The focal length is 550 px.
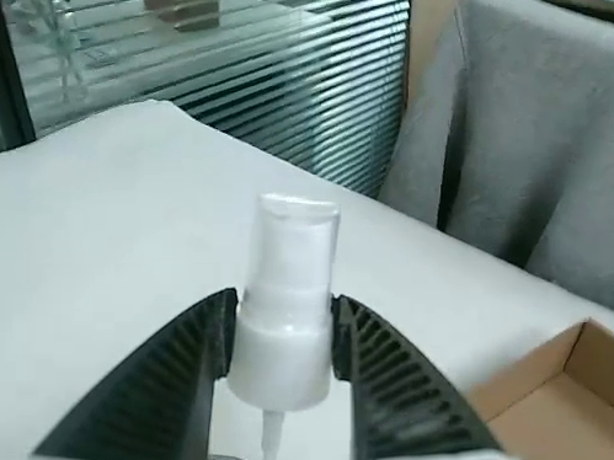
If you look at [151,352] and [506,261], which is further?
[506,261]

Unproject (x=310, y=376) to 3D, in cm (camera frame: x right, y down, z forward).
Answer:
(0.1, 3.5, 13.2)

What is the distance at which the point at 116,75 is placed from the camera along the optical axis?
28.12 inches

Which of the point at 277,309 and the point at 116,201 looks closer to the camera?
the point at 277,309

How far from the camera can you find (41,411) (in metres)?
0.36

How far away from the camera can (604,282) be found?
1.484 ft

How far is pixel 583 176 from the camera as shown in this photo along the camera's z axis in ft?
1.40

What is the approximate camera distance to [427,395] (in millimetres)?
98

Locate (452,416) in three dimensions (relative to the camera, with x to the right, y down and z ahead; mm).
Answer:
(24, 31, 92)

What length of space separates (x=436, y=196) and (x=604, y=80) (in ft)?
0.62

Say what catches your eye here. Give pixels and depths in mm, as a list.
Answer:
- grey chair (562, 164): 439 mm

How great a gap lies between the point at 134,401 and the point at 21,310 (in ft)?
1.29

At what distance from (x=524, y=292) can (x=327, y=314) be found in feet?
1.28

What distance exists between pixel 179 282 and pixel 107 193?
16.0cm

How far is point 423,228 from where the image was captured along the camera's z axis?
0.55m

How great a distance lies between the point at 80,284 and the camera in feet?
1.51

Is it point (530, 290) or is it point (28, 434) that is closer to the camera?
point (28, 434)

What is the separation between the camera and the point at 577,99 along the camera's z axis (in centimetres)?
41.4
